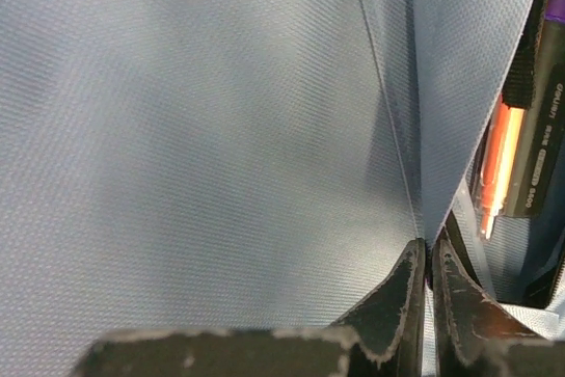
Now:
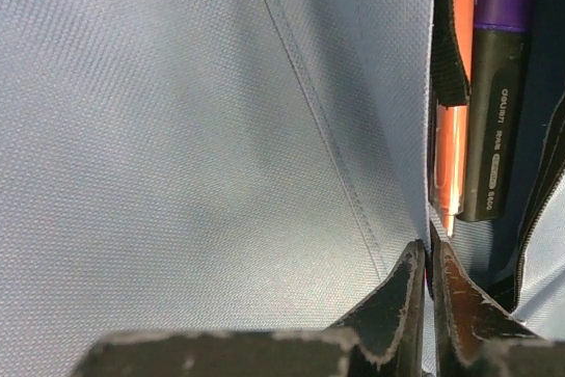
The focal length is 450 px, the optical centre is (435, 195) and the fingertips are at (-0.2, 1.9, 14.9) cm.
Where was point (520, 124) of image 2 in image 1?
out of view
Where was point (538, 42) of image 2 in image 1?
out of view
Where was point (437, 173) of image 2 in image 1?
[485, 171]
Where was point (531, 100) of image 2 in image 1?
out of view
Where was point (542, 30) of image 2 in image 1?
out of view
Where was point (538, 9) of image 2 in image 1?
out of view
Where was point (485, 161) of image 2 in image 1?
[531, 156]
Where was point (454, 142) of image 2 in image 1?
[506, 139]
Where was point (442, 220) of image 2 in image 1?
[480, 219]
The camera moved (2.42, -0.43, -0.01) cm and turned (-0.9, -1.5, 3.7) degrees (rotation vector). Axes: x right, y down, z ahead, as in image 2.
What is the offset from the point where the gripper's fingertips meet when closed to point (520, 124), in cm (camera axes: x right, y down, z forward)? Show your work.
Match in image 1: out of view, so can't triangulate
Estimated depth ≈ 17.3 cm
Right of the camera = (x - centre x) · depth / focal length = (520 - 435) · 17.3 / 450 = 3.3 cm
Down from the camera = (y - centre y) · depth / focal length = (124 - 195) · 17.3 / 450 = -2.7 cm
From the fingertips = (right, down, depth) - fingertips = (3.3, -2.7, 17.3) - (-0.2, 1.9, 14.9) = (3.5, -4.6, 2.4) cm
Between the fingers? no
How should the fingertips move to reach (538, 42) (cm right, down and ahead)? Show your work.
Match in image 1: out of view, so can't triangulate
Estimated depth ≈ 15.9 cm
Right of the camera = (x - centre x) · depth / focal length = (538 - 435) · 15.9 / 450 = 3.6 cm
Down from the camera = (y - centre y) · depth / focal length = (42 - 195) · 15.9 / 450 = -5.4 cm
From the fingertips = (right, down, depth) - fingertips = (3.6, -5.4, 15.9) - (-0.2, 1.9, 14.9) = (3.8, -7.3, 1.0) cm
Between the fingers? no
